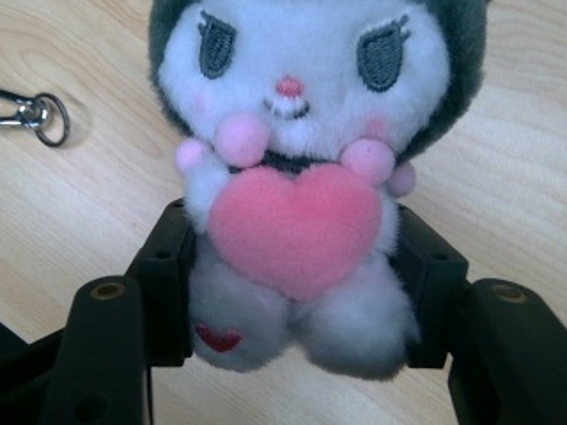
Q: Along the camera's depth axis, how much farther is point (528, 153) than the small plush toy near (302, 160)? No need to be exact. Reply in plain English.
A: My estimate is 118 mm.
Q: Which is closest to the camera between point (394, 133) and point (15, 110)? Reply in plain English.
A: Looks like point (394, 133).
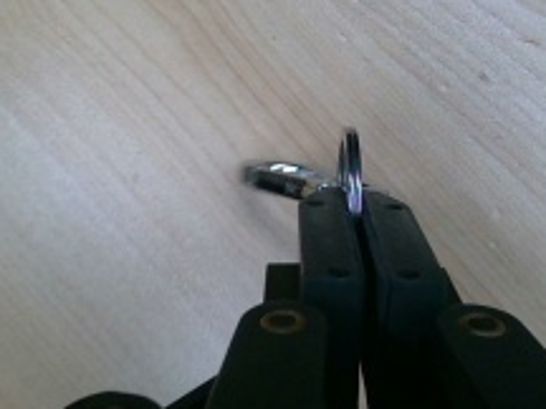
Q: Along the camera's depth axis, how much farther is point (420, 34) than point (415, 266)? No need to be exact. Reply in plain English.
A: My estimate is 72 mm.
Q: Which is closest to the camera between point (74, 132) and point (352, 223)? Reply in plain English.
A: Looks like point (352, 223).
